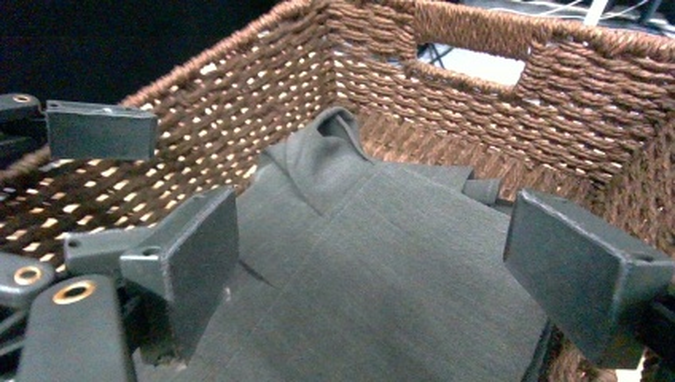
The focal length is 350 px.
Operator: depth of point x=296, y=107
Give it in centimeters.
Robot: Roughly 31.4cm from the viewpoint.
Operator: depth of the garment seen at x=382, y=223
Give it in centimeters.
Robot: Roughly 20.1cm from the viewpoint.
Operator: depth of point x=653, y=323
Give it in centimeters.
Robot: Roughly 6.3cm from the viewpoint.
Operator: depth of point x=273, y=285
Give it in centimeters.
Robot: Roughly 18.7cm from the viewpoint.
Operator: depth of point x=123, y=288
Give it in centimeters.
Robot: Roughly 6.5cm from the viewpoint.
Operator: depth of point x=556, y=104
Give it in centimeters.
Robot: Roughly 23.9cm from the viewpoint.
